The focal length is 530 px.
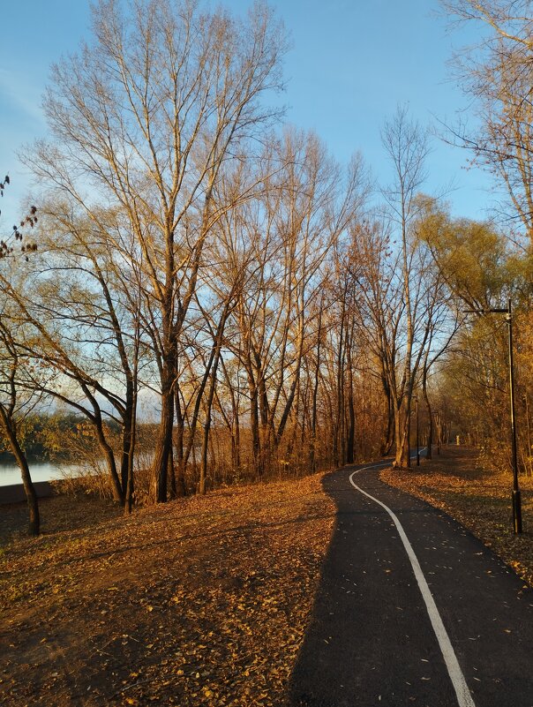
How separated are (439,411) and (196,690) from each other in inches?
2829

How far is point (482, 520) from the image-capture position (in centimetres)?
1267

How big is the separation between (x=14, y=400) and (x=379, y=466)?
21.7 metres

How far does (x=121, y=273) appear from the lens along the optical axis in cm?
1784

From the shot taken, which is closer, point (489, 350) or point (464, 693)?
point (464, 693)

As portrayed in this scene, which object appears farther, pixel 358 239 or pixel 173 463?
pixel 358 239

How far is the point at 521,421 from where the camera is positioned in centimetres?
2450

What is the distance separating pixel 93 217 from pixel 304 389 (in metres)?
22.3

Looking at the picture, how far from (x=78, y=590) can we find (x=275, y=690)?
4024 mm

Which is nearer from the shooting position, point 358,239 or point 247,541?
point 247,541

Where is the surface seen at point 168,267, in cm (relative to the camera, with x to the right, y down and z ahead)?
(-324, -282, 1747)

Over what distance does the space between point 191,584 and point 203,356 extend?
13.0 metres

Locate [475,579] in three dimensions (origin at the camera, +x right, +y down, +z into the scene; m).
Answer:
(2.97, 3.21, 7.55)

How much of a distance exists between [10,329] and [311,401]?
78.0 ft

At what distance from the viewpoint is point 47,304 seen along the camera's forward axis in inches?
691

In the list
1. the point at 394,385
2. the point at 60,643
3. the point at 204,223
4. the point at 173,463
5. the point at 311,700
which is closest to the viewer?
the point at 311,700

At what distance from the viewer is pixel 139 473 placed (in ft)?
82.3

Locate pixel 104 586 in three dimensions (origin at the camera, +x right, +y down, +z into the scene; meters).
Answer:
(-2.21, 3.19, 7.26)

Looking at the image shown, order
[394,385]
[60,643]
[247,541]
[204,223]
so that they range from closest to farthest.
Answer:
[60,643] → [247,541] → [204,223] → [394,385]

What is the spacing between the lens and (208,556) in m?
8.55

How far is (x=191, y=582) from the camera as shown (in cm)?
719

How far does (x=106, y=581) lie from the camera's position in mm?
7559

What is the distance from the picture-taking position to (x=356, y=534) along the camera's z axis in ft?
34.0
